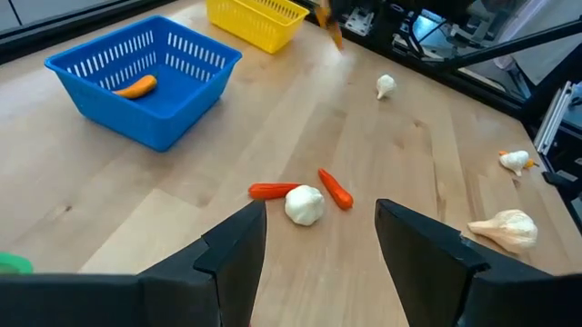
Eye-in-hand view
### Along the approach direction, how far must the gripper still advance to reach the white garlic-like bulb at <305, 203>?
around 5.5 in

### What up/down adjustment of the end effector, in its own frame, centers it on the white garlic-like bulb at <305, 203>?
2.6 in down

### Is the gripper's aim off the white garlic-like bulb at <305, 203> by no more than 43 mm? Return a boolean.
false

